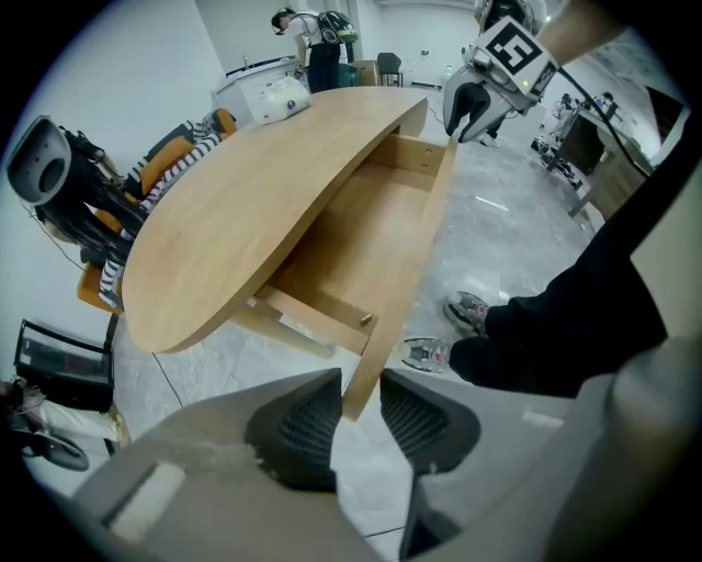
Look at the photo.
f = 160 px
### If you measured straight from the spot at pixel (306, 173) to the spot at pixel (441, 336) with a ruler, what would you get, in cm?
54 centimeters.

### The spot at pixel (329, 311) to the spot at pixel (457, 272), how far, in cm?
56 centimeters.

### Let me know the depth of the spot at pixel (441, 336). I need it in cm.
48 centimeters.

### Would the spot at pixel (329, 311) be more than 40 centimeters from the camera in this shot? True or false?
False.

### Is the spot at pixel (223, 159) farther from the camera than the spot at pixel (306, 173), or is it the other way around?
The spot at pixel (223, 159).

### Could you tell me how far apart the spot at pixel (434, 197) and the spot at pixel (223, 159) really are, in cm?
38 centimeters.

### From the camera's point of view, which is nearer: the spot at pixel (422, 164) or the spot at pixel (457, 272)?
The spot at pixel (422, 164).

